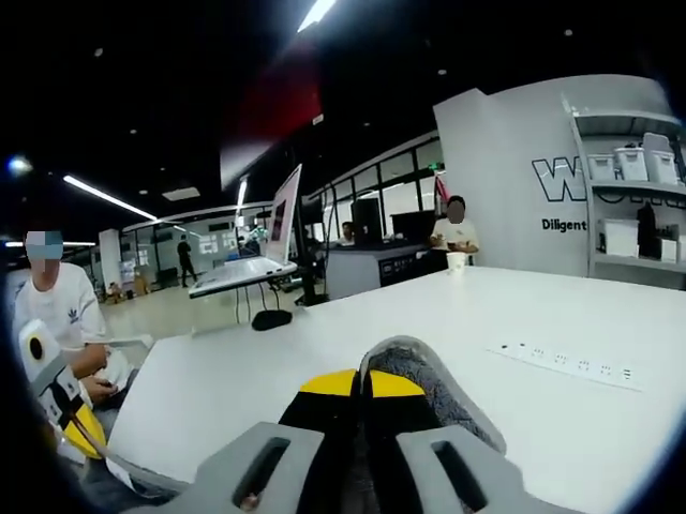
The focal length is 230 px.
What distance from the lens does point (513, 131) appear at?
1684 mm

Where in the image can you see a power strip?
(557, 361)

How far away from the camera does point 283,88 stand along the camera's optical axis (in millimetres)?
413

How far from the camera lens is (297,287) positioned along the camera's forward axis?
4220 mm

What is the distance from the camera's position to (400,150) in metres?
3.726

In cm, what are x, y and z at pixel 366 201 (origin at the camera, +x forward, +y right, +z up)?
(277.1, 13.7, 84.0)

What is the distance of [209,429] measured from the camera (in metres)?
0.170

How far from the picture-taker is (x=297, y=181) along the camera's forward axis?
0.497m

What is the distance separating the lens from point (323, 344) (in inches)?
15.49

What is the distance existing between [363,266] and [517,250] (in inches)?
67.22

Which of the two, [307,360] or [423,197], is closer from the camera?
[307,360]

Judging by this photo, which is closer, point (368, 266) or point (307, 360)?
point (307, 360)

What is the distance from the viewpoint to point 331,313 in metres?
0.555

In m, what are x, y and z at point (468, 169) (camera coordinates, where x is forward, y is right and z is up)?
(2.202, 1.312, 1.142)

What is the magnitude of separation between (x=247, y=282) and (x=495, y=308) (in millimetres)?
562

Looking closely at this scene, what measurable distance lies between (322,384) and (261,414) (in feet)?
0.661

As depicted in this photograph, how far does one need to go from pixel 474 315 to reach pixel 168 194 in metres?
5.854

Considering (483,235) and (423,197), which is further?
(423,197)
